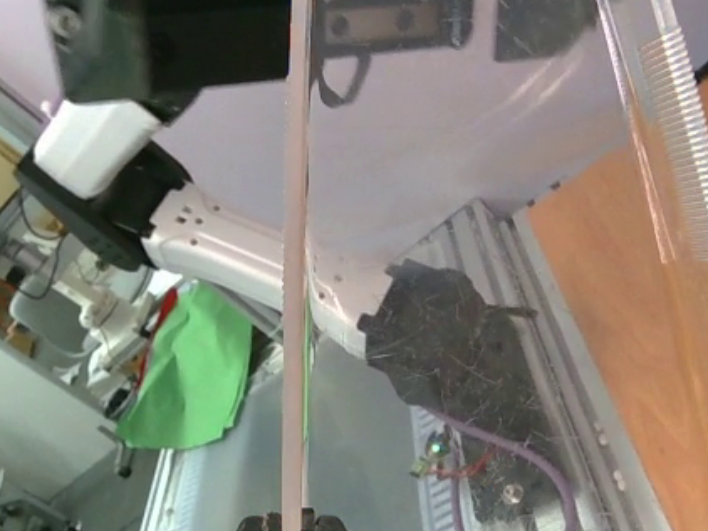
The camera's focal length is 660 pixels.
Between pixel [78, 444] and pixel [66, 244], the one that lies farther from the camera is pixel [78, 444].
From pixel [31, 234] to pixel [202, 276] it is 46.0 cm.
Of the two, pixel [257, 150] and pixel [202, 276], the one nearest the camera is pixel [202, 276].
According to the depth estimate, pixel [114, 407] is 295.2 cm from the camera.
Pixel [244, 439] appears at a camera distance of 81.0 cm.
